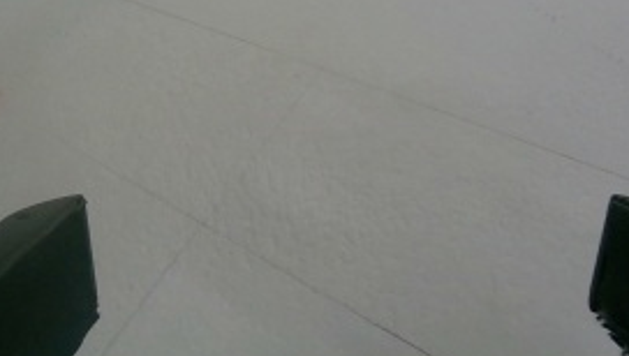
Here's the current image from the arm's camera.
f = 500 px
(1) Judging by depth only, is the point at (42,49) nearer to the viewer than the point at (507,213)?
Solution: no
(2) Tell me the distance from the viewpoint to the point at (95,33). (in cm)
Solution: 27.8
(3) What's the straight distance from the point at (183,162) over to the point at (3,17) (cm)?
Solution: 17.8
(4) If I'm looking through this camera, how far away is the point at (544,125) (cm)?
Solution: 20.7
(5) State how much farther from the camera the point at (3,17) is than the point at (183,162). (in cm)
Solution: 7.6
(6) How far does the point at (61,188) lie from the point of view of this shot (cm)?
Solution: 22.6
